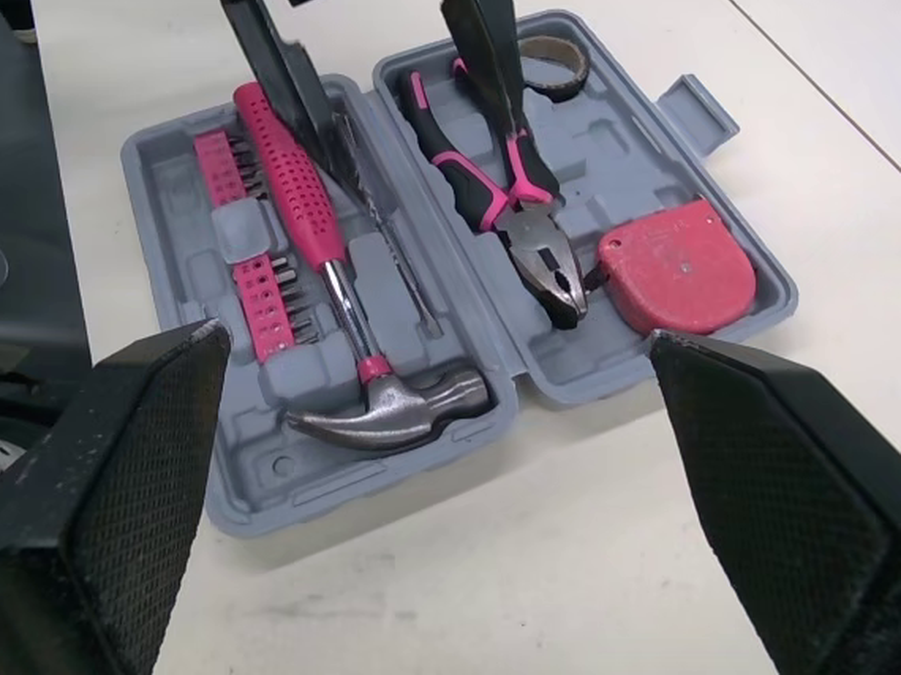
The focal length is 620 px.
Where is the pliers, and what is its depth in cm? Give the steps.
Location: (516, 212)
Edge pixels: (462, 216), (546, 166)
Apparent span = sqrt((546 - 462)^2 + (216 - 166)^2) = 98 px
Actual span ≈ 4.6 cm
Distance = focal length * actual span / apparent span = 620 * 4.6 / 98 = 29.1 cm
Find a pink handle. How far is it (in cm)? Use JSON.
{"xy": [302, 201], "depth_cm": 27.5}
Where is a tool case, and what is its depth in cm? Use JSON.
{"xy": [625, 154], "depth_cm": 29.9}
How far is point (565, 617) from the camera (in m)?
0.217
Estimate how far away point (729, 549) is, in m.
0.081
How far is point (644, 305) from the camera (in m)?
0.249
